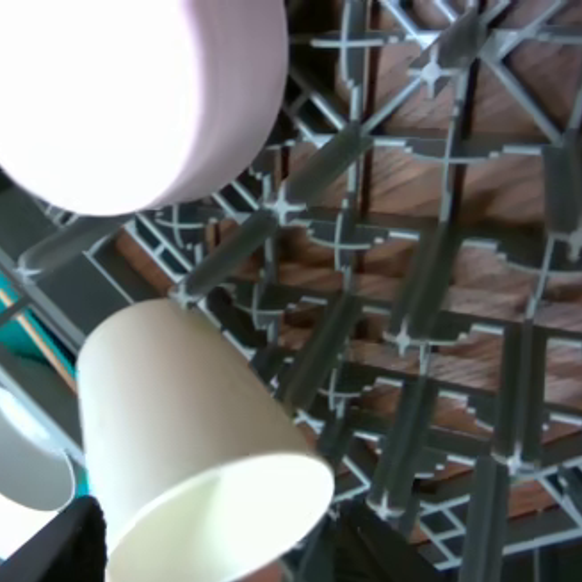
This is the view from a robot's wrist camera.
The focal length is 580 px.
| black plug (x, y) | No black plug visible. |
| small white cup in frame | Yes. |
